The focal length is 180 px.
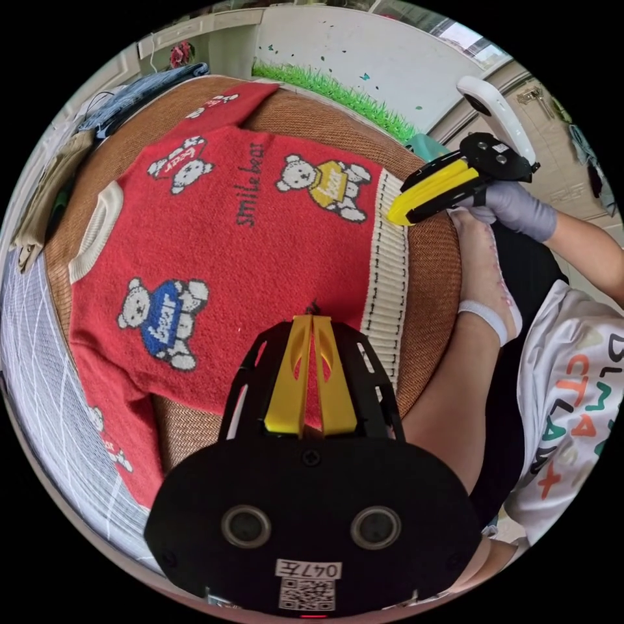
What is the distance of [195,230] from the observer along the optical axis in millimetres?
251

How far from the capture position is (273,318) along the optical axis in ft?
0.908

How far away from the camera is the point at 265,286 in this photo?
27.3cm

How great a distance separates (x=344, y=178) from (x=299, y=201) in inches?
4.38

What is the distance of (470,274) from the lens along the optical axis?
1.125 ft

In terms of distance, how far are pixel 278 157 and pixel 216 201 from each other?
0.498 ft

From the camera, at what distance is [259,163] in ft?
0.885

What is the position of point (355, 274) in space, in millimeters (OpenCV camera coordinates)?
(69, -73, 295)

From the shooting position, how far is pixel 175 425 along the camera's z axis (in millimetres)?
244

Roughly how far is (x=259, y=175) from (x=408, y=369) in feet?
1.540

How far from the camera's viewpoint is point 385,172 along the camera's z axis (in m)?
0.308

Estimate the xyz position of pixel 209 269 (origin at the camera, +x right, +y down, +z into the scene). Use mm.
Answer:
(-165, -78, 258)

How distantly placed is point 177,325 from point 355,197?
0.384 m

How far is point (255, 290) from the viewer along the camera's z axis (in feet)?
0.888

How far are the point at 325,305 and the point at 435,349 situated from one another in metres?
0.255

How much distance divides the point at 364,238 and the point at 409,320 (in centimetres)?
17.5

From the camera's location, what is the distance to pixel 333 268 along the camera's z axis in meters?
0.289

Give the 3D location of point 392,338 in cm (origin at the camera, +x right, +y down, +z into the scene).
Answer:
(14.2, 3.7, 30.8)

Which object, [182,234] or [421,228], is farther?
[421,228]

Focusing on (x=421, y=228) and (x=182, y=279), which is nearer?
(x=182, y=279)
